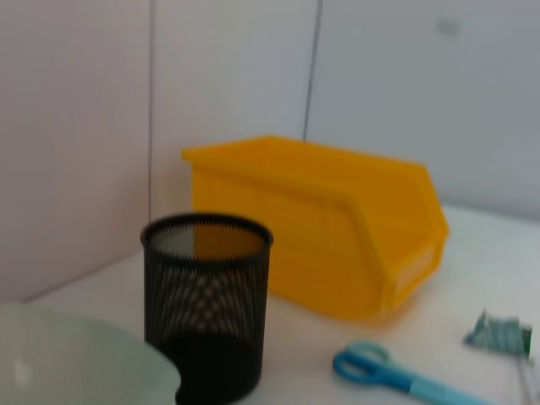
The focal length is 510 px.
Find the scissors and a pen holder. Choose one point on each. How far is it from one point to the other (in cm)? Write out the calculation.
Scissors: pixel (375, 369), depth ≈ 35.8 cm
Pen holder: pixel (207, 261), depth ≈ 28.3 cm
Gap across the image ≈ 13.6 cm
Depth gap = 35.8 - 28.3 = 7.5 cm
Distance = √(gap across the image² + depth gap²) = √(13.6² + 7.5²) = 15.5 cm
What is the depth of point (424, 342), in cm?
41.0
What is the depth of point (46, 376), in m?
0.295
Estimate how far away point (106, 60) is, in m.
0.443
